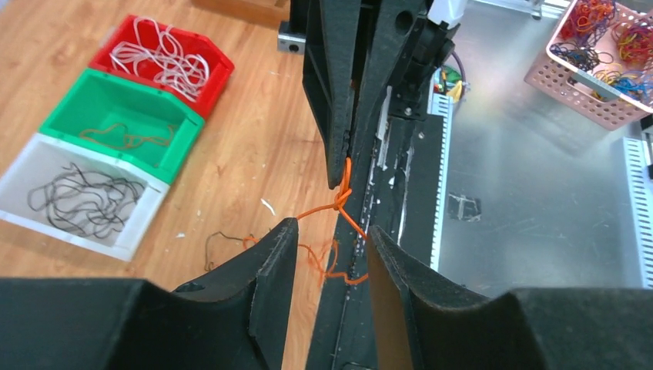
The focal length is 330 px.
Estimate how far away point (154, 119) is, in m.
0.56
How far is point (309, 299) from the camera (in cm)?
48.3
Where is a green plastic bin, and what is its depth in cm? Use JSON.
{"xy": [118, 117], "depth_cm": 55.6}
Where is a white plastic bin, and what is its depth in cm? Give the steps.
Pixel: (48, 154)
Opposite edges: (64, 240), (95, 153)
Size in pixels = sqrt((95 - 64)^2 + (240 - 153)^2) = 92 px
True size ≈ 12.0 cm
Distance = focal length * true size / size in pixels = 330 * 12.0 / 92 = 43.0 cm
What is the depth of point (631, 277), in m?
0.53
